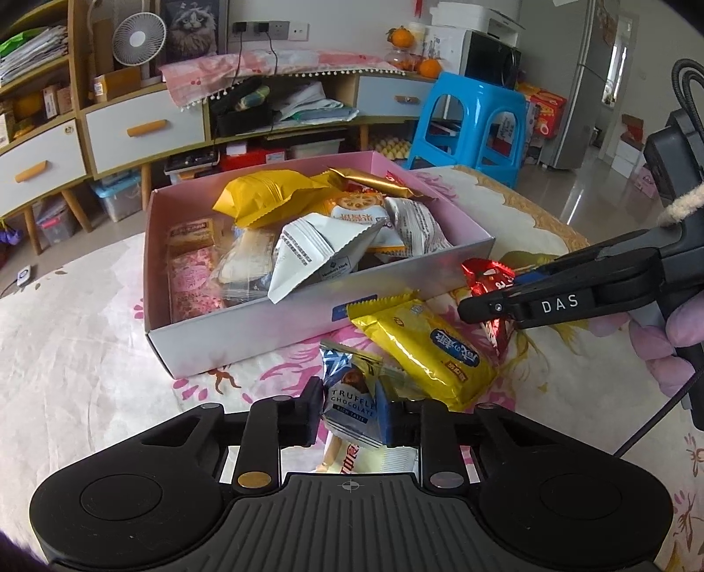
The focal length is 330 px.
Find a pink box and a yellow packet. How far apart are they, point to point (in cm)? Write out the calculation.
Pink box: pixel (247, 326), depth ≈ 17.9 cm
Yellow packet: pixel (427, 348), depth ≈ 17.3 cm
Difference in the image plane ≈ 10.1 cm
Depth difference = 17.9 − 17.3 = 0.6 cm
Distance = √(difference in the image plane² + depth difference²) = √(10.1² + 0.6²) = 10.1 cm
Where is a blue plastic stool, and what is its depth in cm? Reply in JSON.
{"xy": [467, 123], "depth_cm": 95.0}
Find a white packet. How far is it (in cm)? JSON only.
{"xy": [374, 458], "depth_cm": 13.5}
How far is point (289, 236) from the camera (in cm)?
19.3
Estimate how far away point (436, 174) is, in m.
0.451
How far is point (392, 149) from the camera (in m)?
1.342
